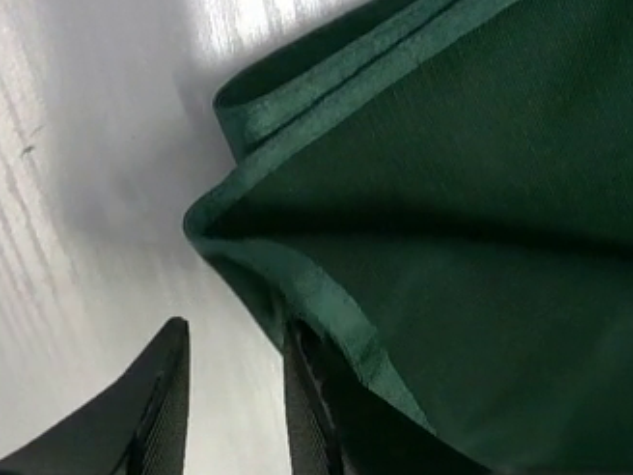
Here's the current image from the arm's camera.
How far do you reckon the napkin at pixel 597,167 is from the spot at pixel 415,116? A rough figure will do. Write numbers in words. two inches
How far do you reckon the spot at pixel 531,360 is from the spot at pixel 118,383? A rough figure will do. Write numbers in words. four inches
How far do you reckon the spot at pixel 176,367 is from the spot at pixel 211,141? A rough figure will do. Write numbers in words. two inches
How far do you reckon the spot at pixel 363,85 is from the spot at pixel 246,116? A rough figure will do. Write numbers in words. one inch
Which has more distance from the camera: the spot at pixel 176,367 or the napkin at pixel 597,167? the napkin at pixel 597,167
